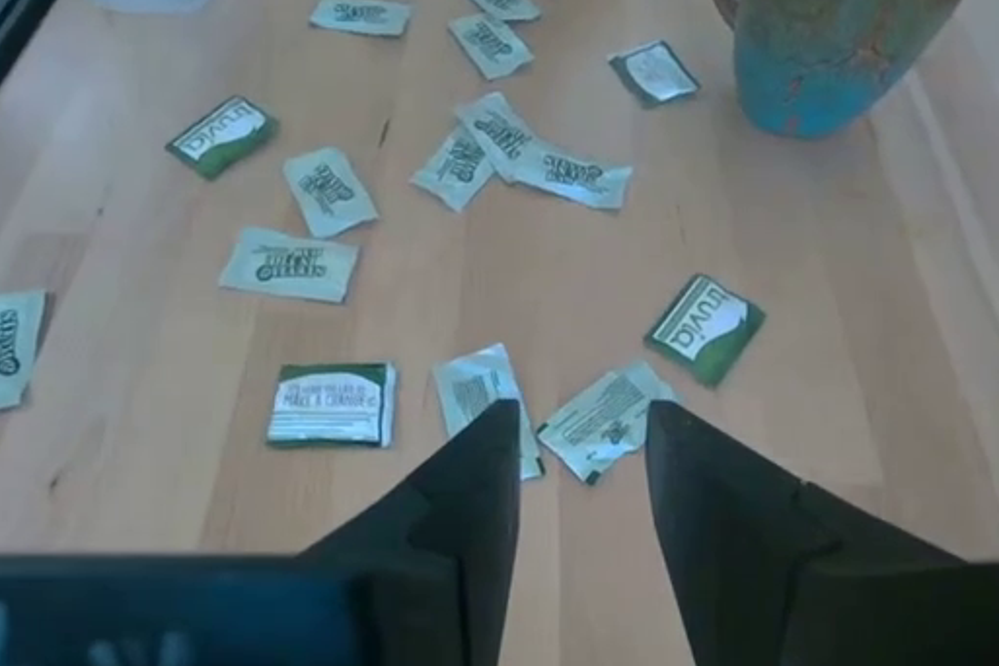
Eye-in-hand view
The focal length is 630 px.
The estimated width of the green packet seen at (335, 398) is 5 cm.
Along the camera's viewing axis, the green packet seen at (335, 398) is 28 cm out.
